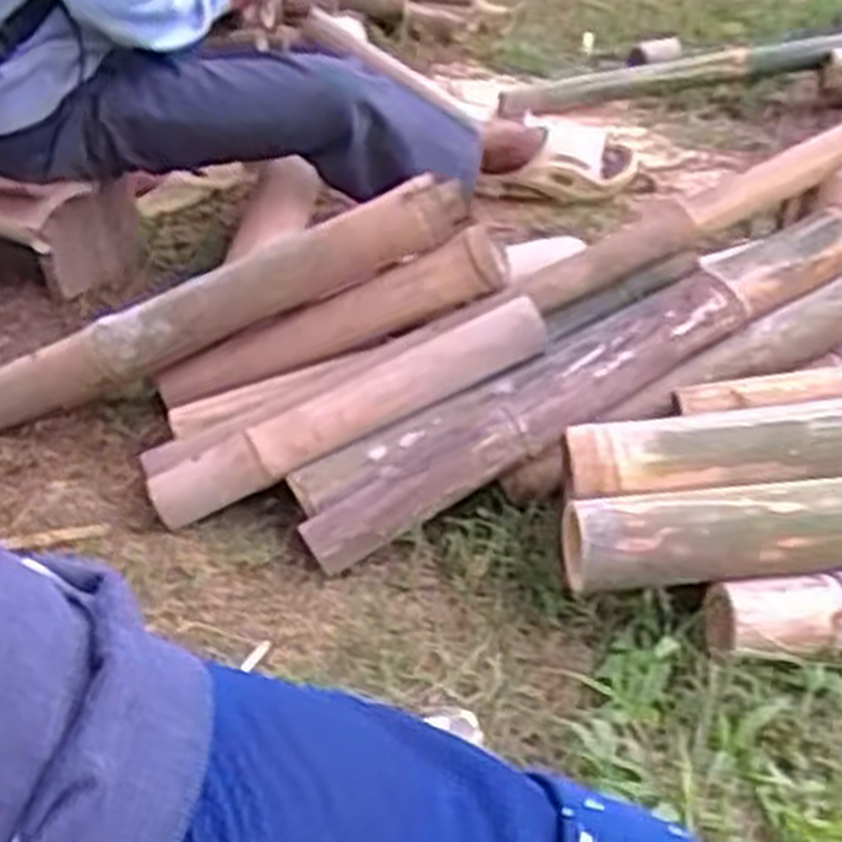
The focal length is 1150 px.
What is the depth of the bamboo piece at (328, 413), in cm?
108.9
